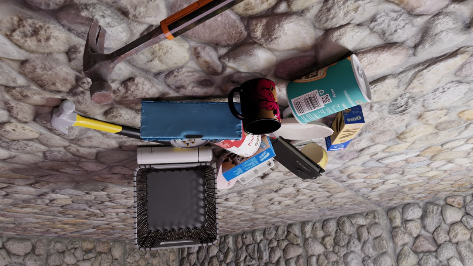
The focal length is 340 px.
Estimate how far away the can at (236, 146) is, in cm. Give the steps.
Edge pixels: (211, 142), (261, 138)
Physical span ~ 12.8 cm
Span in the image = sqrt((261 - 211)**2 + (142 - 138)**2) = 50 px
Depth = focal length * physical span / span in the image = 340 * 12.8 / 50 = 87.0 cm
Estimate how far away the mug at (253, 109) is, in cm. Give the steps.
Edge pixels: (255, 78), (255, 134)
Physical span ~ 12.2 cm
Span in the image = 134 - 78 = 56 px
Depth = focal length * physical span / span in the image = 340 * 12.2 / 56 = 74.1 cm
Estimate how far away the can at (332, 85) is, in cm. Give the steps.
Edge pixels: (283, 112), (368, 83)
Physical span ~ 18.7 cm
Span in the image = sqrt((368 - 283)**2 + (112 - 83)**2) = 90 px
Depth = focal length * physical span / span in the image = 340 * 18.7 / 90 = 70.6 cm
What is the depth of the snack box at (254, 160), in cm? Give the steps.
Edge pixels: (224, 178), (271, 141)
Physical span ~ 16.4 cm
Span in the image = sqrt((271 - 224)**2 + (178 - 141)**2) = 60 px
Depth = focal length * physical span / span in the image = 340 * 16.4 / 60 = 92.9 cm
